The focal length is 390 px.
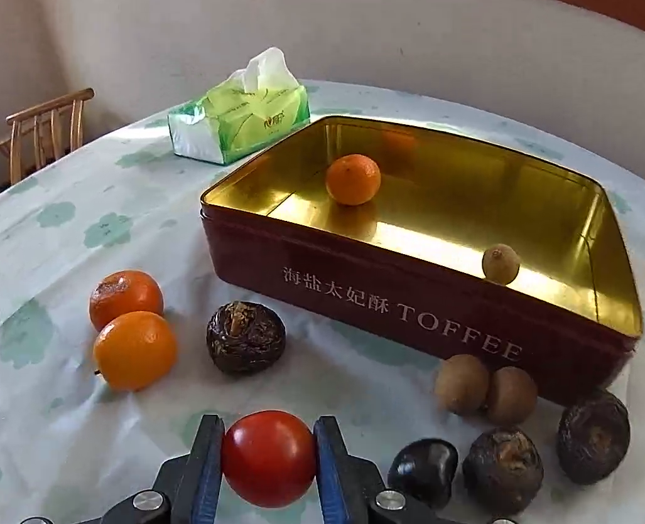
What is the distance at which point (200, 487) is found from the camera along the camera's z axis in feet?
0.247

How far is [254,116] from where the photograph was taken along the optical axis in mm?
367

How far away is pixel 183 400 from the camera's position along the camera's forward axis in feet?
0.523

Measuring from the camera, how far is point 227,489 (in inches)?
4.98

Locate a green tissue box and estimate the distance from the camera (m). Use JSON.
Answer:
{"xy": [240, 118], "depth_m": 0.356}

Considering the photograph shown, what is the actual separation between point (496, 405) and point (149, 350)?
0.150 meters

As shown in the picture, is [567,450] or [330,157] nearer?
[567,450]

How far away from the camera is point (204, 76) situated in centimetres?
110.8

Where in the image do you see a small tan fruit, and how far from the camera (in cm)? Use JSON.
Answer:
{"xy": [500, 263], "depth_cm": 20.7}

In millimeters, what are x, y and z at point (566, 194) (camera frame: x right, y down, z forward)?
(193, -61, 259)

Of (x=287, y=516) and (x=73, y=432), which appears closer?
(x=287, y=516)

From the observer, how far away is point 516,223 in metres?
0.276

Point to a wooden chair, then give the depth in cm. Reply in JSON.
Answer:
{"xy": [44, 130], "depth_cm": 102.3}

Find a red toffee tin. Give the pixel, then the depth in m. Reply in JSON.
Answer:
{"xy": [370, 292], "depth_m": 0.177}

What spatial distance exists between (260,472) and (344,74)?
85.2cm

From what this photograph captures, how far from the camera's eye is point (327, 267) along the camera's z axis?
0.182 meters

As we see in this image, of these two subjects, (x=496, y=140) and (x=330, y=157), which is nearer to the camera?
(x=330, y=157)

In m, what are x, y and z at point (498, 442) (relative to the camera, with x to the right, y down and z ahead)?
(0.068, 0.063, 0.123)

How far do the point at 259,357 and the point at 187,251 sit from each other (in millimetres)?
119

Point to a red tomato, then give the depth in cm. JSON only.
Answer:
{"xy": [269, 457], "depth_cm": 9.5}

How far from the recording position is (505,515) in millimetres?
108

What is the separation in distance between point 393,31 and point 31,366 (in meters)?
0.781
